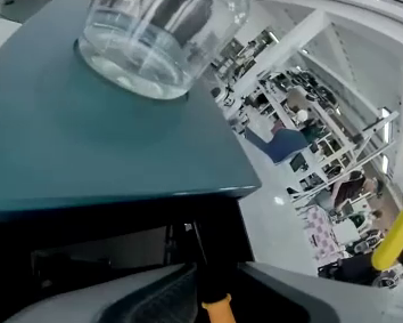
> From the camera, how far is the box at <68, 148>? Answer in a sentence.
The distance between the lens and the box at <68, 148> is 4.7 cm.
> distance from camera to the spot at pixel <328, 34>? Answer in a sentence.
The distance from the camera to the spot at pixel <328, 34> is 254.7 cm.
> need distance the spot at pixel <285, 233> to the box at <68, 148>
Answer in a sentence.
The distance of the spot at pixel <285, 233> from the box at <68, 148> is about 52.1 cm.
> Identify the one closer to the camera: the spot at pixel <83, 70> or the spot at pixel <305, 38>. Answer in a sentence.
Comparing the spot at pixel <83, 70> and the spot at pixel <305, 38>, the smaller distance from the camera belongs to the spot at pixel <83, 70>.
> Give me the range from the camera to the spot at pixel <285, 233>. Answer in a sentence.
The camera sees the spot at pixel <285, 233> at a depth of 43.3 cm.
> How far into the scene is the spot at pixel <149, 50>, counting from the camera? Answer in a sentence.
From the lens, the spot at pixel <149, 50> is about 7.1 cm away.
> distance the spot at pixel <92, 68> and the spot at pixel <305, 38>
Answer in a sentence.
Between the spot at pixel <92, 68> and the spot at pixel <305, 38>, the distance is 336.2 cm.
